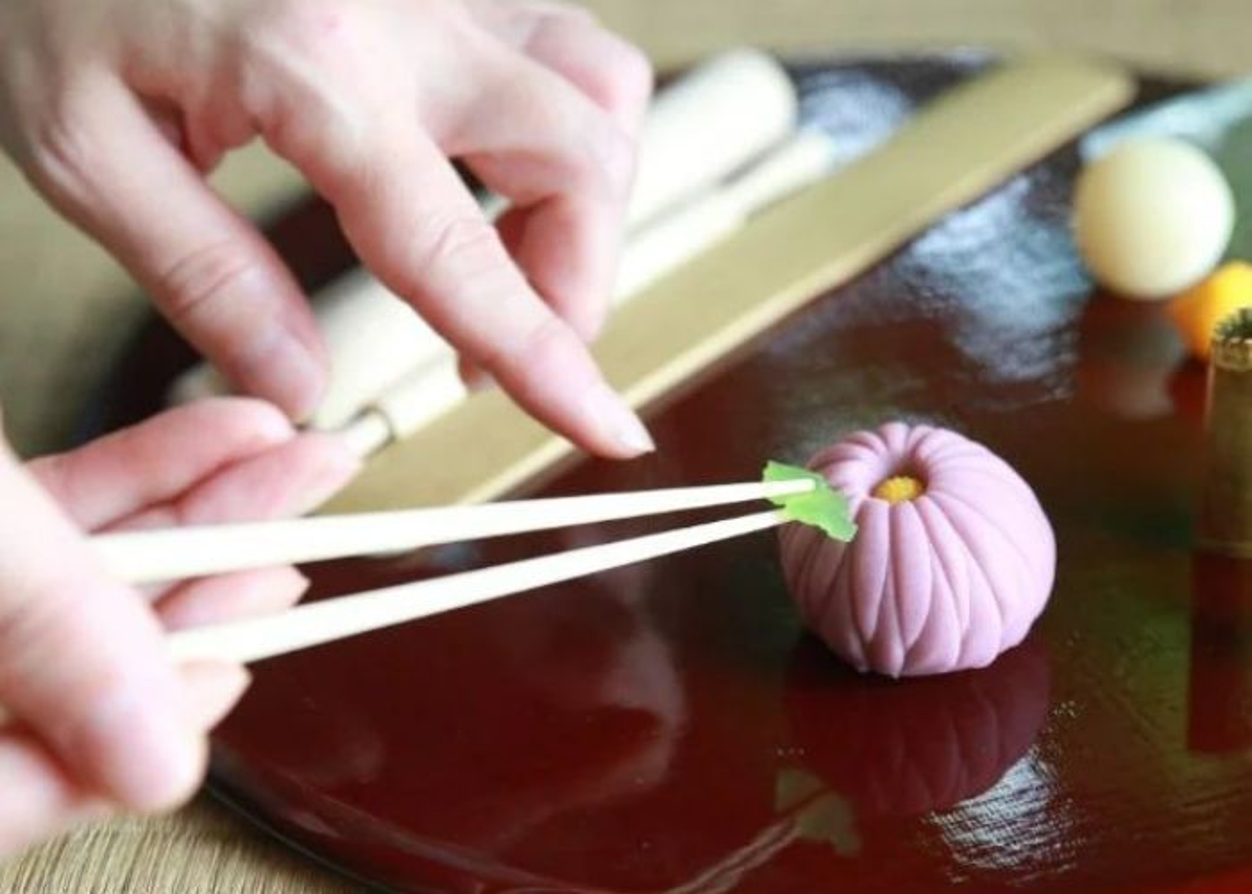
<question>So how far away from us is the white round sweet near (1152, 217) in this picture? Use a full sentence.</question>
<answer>From the lens, the white round sweet near (1152, 217) is about 60.7cm away.</answer>
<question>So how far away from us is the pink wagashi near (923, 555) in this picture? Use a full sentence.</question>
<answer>From the lens, the pink wagashi near (923, 555) is about 49.9cm away.</answer>
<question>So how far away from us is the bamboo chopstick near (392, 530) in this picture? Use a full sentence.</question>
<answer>From the lens, the bamboo chopstick near (392, 530) is about 45.3cm away.</answer>
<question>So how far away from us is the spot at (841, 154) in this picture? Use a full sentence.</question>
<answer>From the lens, the spot at (841, 154) is about 69.2cm away.</answer>
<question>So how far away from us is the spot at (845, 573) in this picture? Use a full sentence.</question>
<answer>From the lens, the spot at (845, 573) is about 50.4cm away.</answer>
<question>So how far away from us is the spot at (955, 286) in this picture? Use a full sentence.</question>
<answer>From the lens, the spot at (955, 286) is about 63.0cm away.</answer>
